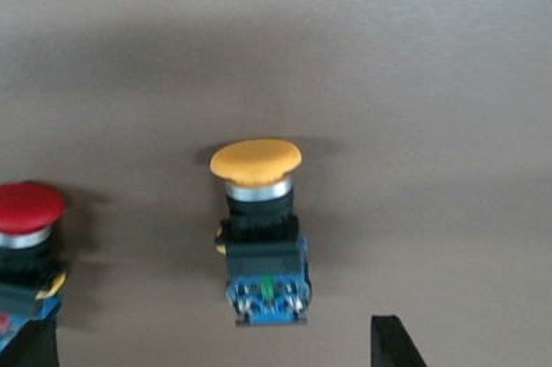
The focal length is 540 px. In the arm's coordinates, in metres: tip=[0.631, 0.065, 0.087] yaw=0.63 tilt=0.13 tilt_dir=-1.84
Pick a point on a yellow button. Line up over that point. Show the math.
Yellow button: pixel (260, 228)
Where the gripper would land: (239, 238)
Offset right in the picture ≈ 0.009 m
Offset up in the picture ≈ 0.004 m
Picture right, in the arm's axes = (cos(yaw), sin(yaw)) = (cos(0.63), sin(0.63)) = (0.808, 0.589)
Picture up, in the arm's axes = (-sin(yaw), cos(yaw)) = (-0.589, 0.808)
Move = offset right × picture right + offset up × picture up = 0.009 × (0.808, 0.589) + 0.004 × (-0.589, 0.808) = (0.005, 0.009) m
New position = tip + move = (0.631, 0.065) + (0.005, 0.009) = (0.636, 0.074) m
Length of the move = √(0.005² + 0.009²) = 0.010 m
Already lined up (within 0.02 m)? 0.010 < 0.02, so yes
